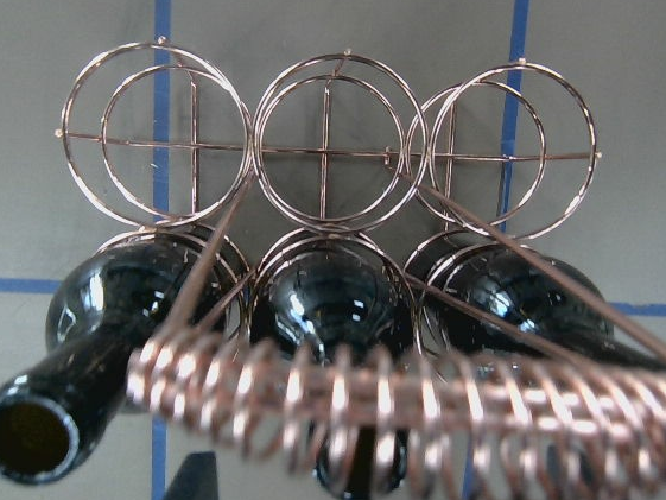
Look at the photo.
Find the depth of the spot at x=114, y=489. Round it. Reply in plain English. In camera coordinates, the spot at x=114, y=489 has a depth of 41 centimetres.
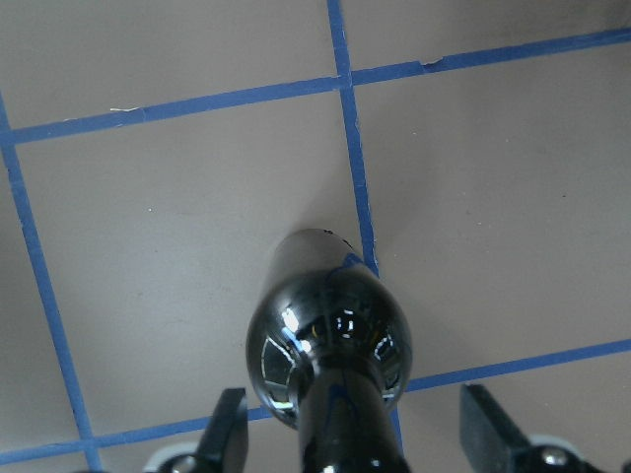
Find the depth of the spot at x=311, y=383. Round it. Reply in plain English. In camera coordinates, the spot at x=311, y=383 has a depth of 15 centimetres.
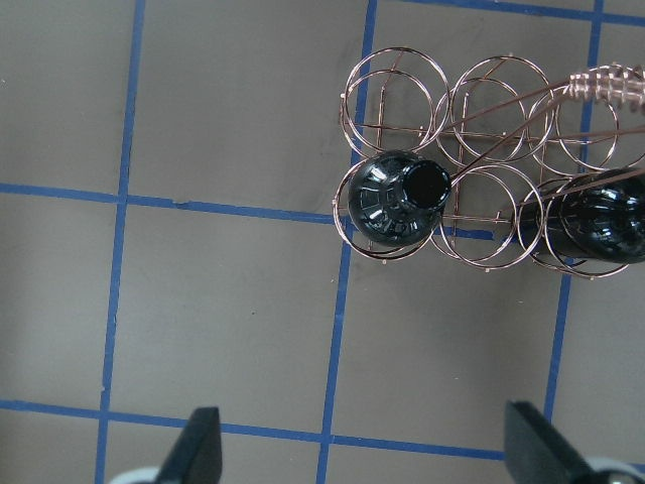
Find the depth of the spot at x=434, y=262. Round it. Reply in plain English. In camera coordinates, the spot at x=434, y=262 has a depth of 50 centimetres.
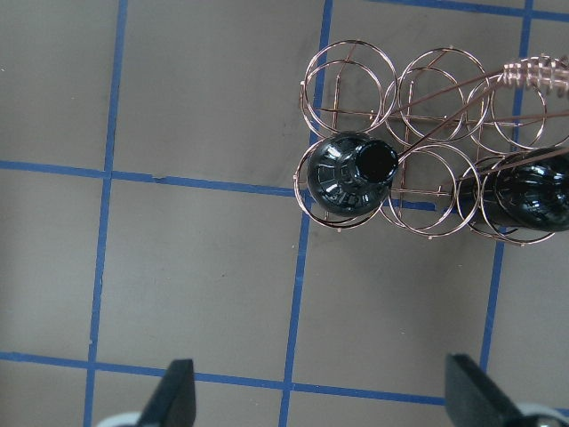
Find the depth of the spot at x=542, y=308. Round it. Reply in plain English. In camera coordinates, the spot at x=542, y=308 has a depth of 50 centimetres.
